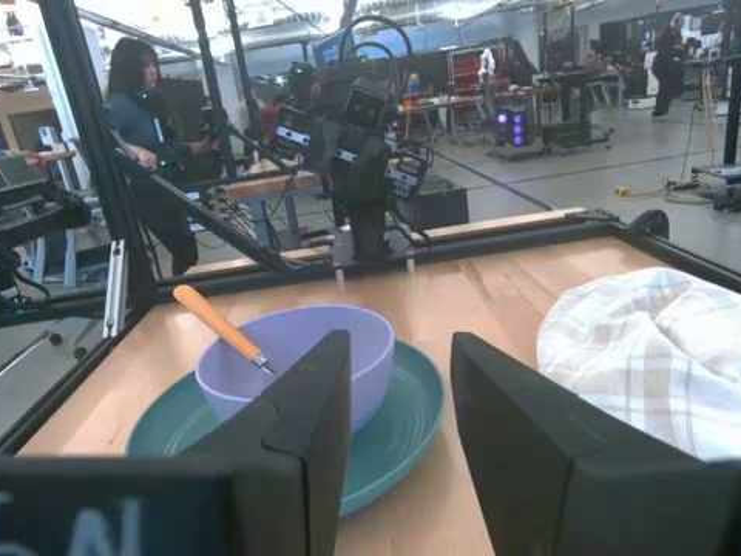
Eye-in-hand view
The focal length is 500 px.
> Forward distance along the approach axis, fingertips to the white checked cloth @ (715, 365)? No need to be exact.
0.20 m forward.
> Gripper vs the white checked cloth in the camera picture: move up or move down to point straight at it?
Go down.
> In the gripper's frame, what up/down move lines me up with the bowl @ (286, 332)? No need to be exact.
Shift 0.15 m down.
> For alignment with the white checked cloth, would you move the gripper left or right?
Confirmed: right.
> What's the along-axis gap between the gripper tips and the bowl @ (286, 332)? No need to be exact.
0.30 m or so.
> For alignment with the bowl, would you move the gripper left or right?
Going by the photo, left.
